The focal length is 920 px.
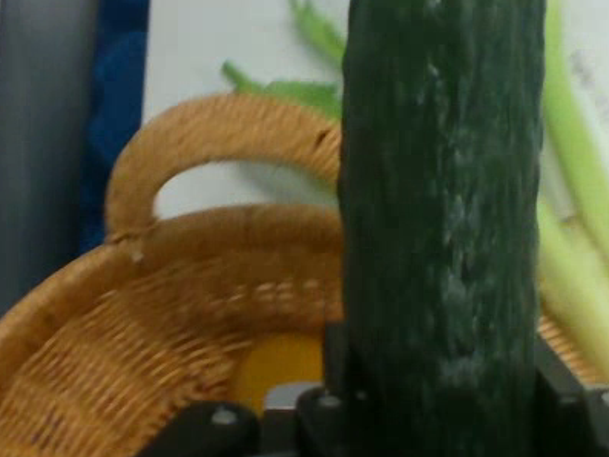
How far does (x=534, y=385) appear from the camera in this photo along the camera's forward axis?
14.9 centimetres

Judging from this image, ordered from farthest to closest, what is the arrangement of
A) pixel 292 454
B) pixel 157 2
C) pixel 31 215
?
pixel 31 215
pixel 157 2
pixel 292 454

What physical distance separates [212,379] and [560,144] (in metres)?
0.181

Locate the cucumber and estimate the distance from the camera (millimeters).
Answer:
(444, 143), 131 millimeters

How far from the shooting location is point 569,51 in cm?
44.8

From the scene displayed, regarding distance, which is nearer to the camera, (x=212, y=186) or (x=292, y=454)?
(x=292, y=454)

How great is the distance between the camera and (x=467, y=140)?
0.131 m

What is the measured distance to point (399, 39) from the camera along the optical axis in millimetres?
131

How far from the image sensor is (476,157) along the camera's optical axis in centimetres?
13.2

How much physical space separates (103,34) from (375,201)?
604 mm

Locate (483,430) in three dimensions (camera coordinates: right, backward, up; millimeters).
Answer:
(26, -139, -30)

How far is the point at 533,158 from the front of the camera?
0.454 feet

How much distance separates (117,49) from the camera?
0.666m

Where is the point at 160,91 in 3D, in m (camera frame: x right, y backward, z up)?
(-0.077, -0.490, 0.073)

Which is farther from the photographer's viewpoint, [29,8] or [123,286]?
[29,8]

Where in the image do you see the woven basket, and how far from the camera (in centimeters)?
(45, 420), 37.4 centimeters

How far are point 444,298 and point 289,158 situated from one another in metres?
0.192

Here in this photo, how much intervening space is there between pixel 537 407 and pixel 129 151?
21.5 centimetres

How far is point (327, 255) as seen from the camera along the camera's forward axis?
14.22 inches
